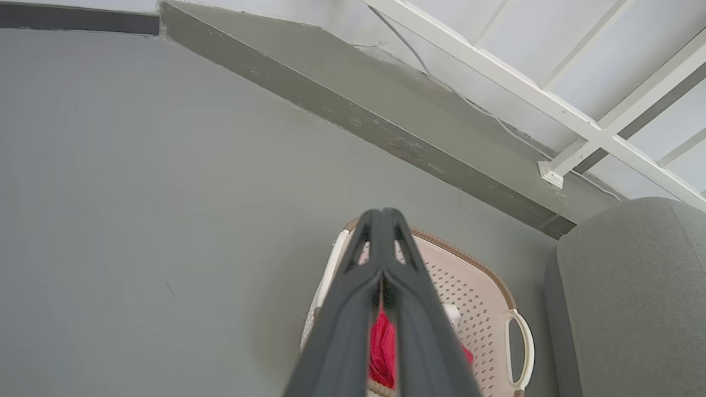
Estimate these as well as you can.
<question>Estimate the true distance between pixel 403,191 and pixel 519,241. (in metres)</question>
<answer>Straight line: 0.326 m.</answer>
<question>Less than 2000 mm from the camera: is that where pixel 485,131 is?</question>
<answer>Yes.</answer>
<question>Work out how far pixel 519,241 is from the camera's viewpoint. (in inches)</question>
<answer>Somewhere near 32.6 in.</answer>
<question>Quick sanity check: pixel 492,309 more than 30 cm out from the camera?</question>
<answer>Yes.</answer>
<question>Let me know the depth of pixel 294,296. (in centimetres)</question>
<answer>It's 52.9 cm away.</answer>
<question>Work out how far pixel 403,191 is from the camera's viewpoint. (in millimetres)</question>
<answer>768 mm.</answer>
